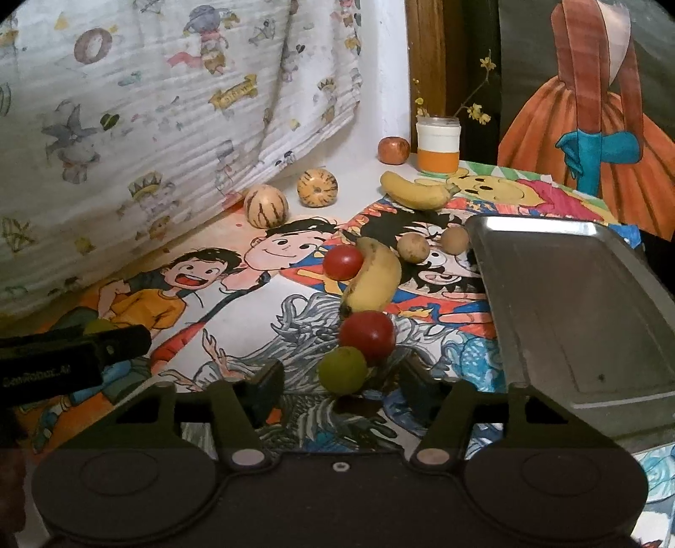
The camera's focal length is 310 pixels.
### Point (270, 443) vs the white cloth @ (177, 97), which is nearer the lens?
Point (270, 443).

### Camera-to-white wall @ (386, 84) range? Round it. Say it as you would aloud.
Fifty-seven centimetres.

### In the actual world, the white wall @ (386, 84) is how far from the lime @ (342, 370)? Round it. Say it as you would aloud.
Sixty-five centimetres.

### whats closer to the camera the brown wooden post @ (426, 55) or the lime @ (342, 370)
The lime.

